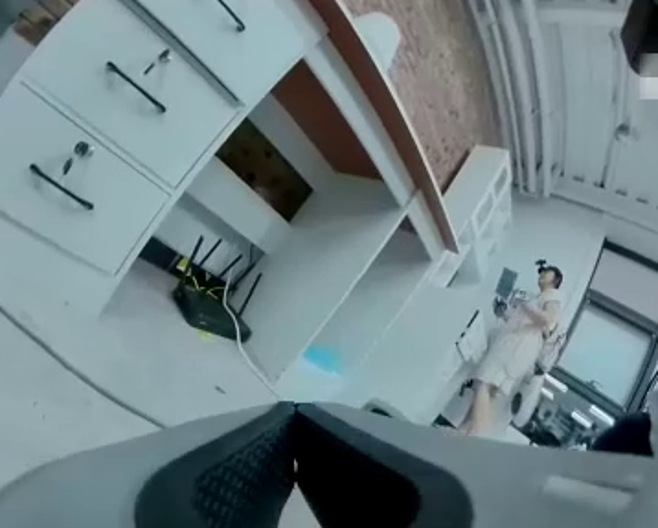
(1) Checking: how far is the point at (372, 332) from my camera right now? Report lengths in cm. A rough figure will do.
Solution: 103
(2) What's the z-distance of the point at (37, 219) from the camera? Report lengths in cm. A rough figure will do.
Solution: 29
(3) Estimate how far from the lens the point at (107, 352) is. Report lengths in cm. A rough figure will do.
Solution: 35
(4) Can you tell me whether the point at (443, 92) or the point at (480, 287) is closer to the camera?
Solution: point at (443, 92)
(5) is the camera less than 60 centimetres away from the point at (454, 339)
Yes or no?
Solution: No
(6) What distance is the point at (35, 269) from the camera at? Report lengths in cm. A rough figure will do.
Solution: 31
